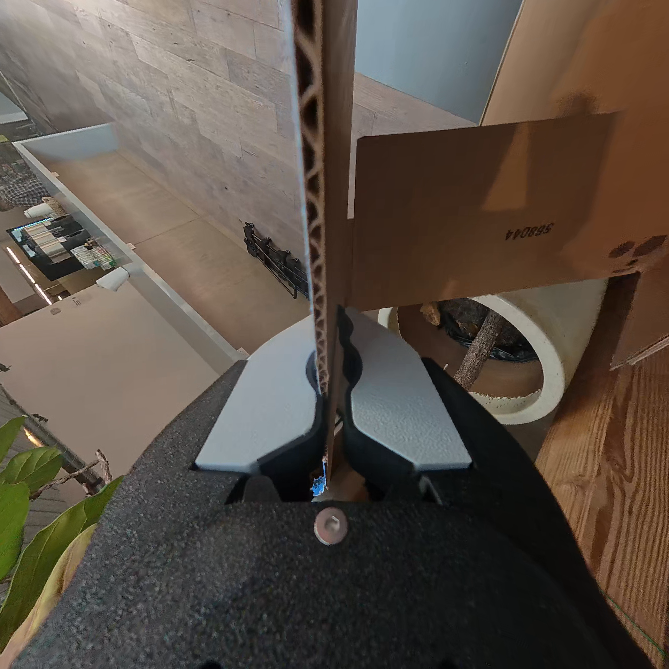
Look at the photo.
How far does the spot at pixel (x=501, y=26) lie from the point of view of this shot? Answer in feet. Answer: Its depth is about 1.6 feet.
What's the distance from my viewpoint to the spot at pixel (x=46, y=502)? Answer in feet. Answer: Somewhere near 8.4 feet.
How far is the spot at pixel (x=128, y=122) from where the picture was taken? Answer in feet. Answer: Looks like 11.1 feet.
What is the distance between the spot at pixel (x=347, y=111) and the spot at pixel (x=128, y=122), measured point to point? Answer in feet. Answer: I get 15.7 feet.
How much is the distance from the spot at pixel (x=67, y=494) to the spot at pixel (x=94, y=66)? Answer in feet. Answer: Roughly 15.6 feet.
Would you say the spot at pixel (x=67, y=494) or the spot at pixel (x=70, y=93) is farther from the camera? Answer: My answer is the spot at pixel (x=70, y=93).
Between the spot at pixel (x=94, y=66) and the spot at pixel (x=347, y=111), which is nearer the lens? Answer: I'd say the spot at pixel (x=347, y=111).
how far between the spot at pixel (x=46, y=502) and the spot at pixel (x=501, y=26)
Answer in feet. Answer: The distance is about 13.6 feet.
